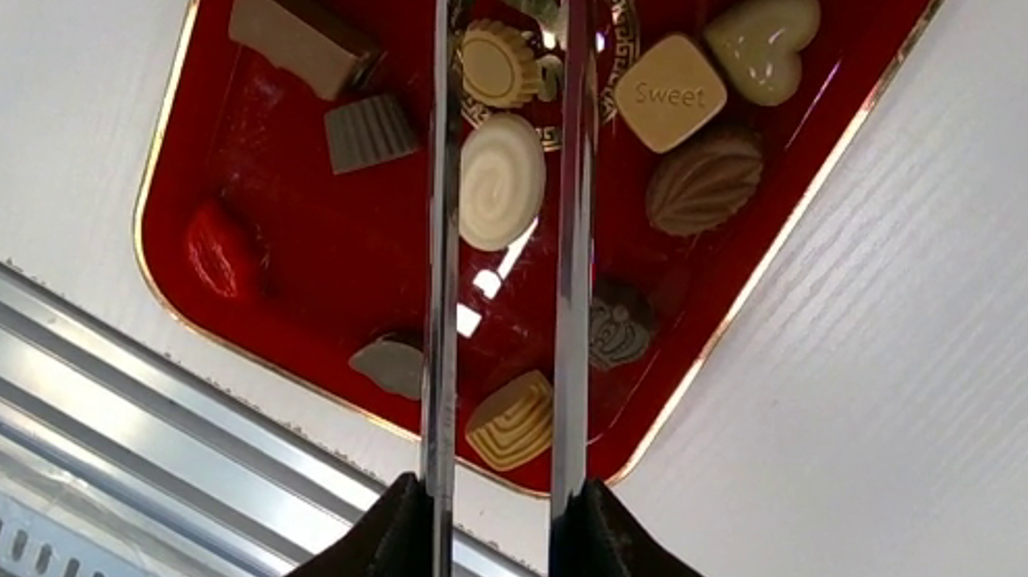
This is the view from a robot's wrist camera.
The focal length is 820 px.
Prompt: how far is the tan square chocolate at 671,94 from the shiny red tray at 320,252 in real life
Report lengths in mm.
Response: 115 millimeters

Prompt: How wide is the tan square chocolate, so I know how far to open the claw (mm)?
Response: 24 millimeters

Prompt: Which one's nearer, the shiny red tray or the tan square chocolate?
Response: the tan square chocolate

